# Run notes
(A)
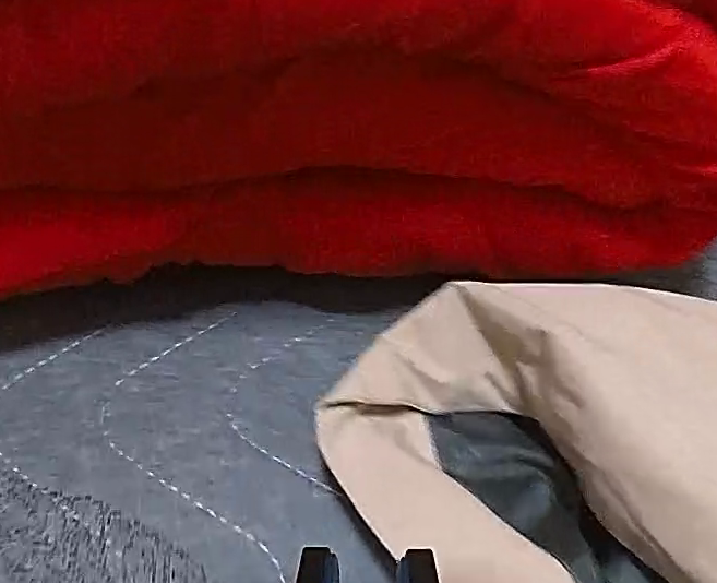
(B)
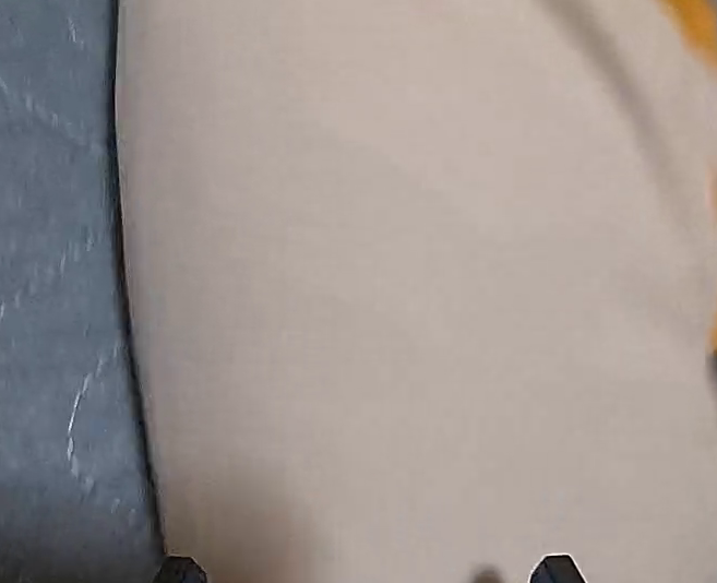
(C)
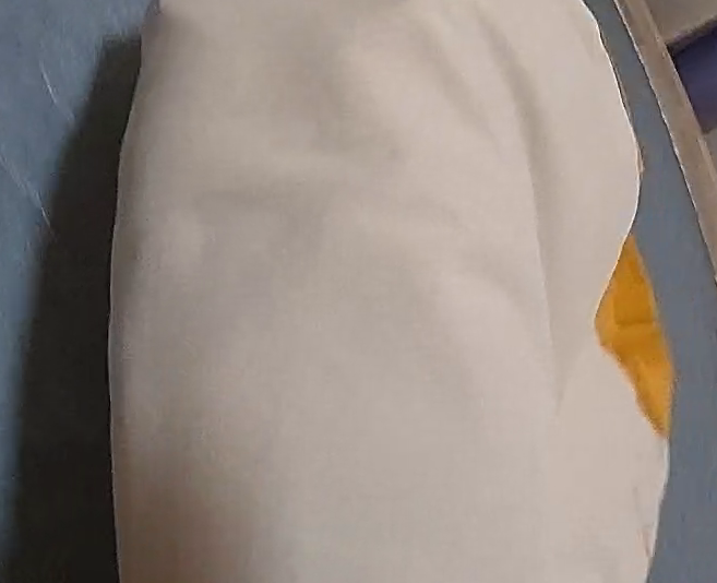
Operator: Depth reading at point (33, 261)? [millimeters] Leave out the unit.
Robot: 169
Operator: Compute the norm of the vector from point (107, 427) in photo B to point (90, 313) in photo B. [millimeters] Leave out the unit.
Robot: 31
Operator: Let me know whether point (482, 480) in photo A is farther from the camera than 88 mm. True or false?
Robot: True.
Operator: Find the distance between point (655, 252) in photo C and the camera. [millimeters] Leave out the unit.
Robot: 707
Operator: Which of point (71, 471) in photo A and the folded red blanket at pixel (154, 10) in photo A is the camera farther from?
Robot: point (71, 471) in photo A
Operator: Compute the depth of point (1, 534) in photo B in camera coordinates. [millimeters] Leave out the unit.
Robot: 132
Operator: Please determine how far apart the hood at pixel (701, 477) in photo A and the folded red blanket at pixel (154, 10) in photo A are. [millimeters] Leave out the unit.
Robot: 190
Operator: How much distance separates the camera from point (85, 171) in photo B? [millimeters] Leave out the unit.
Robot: 182
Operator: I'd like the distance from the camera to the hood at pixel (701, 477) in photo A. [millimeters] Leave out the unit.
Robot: 160
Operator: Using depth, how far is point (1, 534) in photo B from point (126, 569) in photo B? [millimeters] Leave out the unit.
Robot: 32
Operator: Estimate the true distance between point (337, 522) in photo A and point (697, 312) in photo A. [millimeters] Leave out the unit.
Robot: 153
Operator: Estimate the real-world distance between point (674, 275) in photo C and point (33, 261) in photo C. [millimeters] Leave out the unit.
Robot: 743
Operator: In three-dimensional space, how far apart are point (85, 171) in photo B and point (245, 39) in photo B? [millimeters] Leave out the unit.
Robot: 64
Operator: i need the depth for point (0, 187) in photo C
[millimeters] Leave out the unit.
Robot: 168
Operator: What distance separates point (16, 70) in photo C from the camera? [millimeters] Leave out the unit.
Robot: 182
